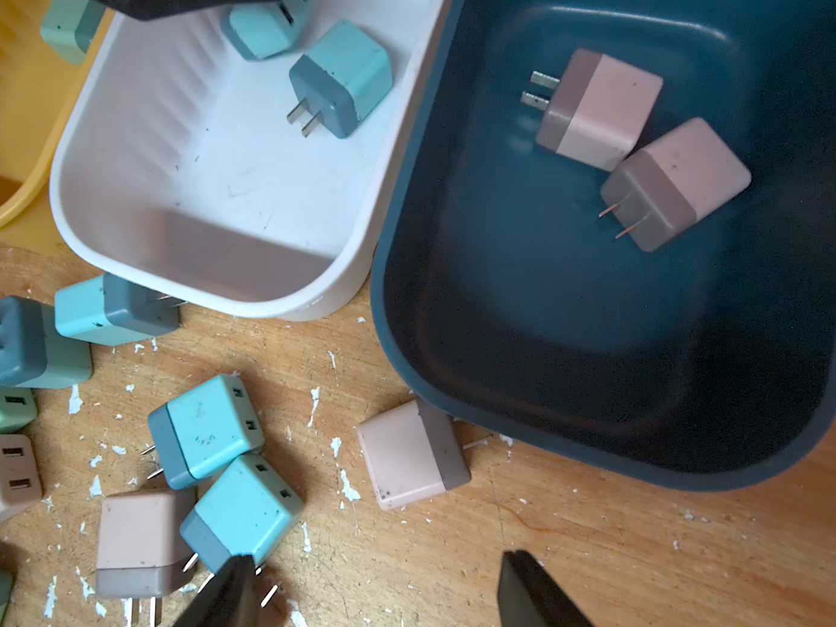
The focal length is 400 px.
> To center the white tray seen at 228,212 on the gripper's axis, what sideways and vertical motion is required, in centimeters?
9.5 cm left, 4.4 cm up
> To center the teal plug seen at 339,77 on the gripper's axis, what sideways and vertical motion is required, in centimeters?
2.3 cm left, 11.1 cm up
> Tell me which way, left or right, the TCP should go for the blue tray seen at 668,365.
right
> How far ahead of the fingertips is the blue tray seen at 668,365, measured along the gripper's pointing direction, in centimeters?
11.3 cm
